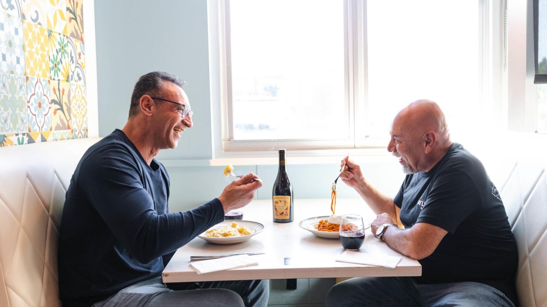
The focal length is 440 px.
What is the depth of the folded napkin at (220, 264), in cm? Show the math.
Endpoints: (192, 268), (257, 259)
Real size ≈ 22.2 cm
Size in pixels = √((257 − 192)² + (268 − 259)²) = 66 px
Depth = focal length × real size / size in pixels = 440 × 22.2 / 66 = 148.0 cm
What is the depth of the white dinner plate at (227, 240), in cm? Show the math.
Endpoints: (201, 233), (262, 231)
Real size ≈ 24.3 cm
Size in pixels = √((262 − 201)² + (233 − 231)²) = 61 px
Depth = focal length × real size / size in pixels = 440 × 24.3 / 61 = 175.3 cm
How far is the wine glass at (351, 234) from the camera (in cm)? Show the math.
Endpoints: (351, 214), (351, 250)
Real size ≈ 13.2 cm
Size in pixels = 250 − 214 = 36 px
Depth = focal length × real size / size in pixels = 440 × 13.2 / 36 = 161.3 cm
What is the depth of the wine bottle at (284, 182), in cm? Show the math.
Endpoints: (281, 149), (283, 223)
Real size ≈ 35.4 cm
Size in pixels = √((283 − 281)² + (223 − 149)²) = 74 px
Depth = focal length × real size / size in pixels = 440 × 35.4 / 74 = 210.5 cm
